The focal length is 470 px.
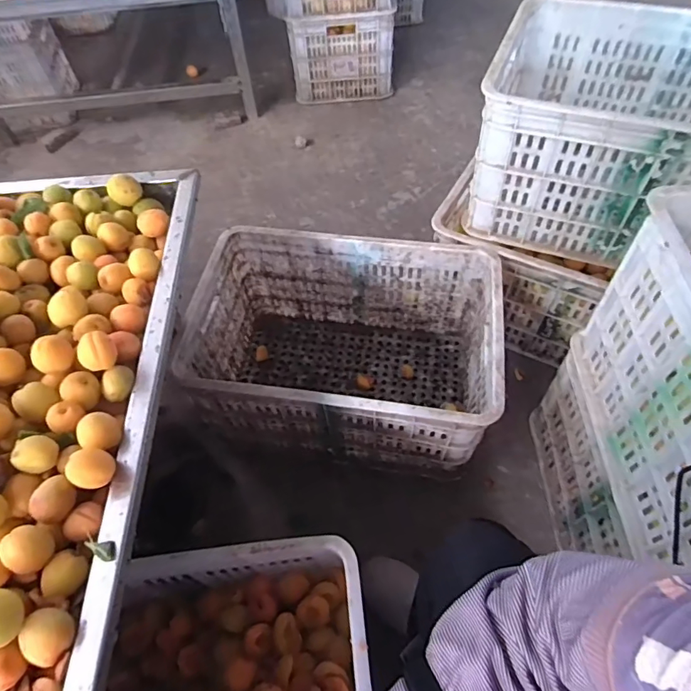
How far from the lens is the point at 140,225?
0.672 meters

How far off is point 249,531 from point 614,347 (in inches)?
27.30

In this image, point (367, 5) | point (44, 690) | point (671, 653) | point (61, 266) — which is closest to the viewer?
point (671, 653)

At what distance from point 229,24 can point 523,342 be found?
1295 mm

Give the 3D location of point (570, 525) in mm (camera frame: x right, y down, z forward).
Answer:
(372, 298, 780)

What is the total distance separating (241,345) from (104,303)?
1.549ft

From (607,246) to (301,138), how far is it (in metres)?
1.063

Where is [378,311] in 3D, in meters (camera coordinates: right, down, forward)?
(0.074, -0.077, 1.056)

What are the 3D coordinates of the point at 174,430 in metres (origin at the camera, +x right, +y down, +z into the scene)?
(-0.320, 0.159, 0.882)

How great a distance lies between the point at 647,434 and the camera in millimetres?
567

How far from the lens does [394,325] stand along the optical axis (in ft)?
3.586

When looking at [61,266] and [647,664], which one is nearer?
[647,664]

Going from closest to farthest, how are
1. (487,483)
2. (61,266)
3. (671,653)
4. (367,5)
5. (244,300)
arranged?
(671,653)
(61,266)
(487,483)
(244,300)
(367,5)

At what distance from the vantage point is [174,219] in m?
0.676

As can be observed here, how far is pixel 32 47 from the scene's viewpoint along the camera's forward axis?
5.007 feet

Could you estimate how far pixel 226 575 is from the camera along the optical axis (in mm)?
631

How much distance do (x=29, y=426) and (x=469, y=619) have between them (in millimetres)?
459

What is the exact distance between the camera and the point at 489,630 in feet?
1.064

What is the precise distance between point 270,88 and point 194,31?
349 mm

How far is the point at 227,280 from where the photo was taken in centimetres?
94.0

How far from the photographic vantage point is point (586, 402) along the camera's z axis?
0.699 m

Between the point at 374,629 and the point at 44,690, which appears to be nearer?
the point at 44,690

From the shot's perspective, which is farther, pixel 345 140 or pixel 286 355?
pixel 345 140
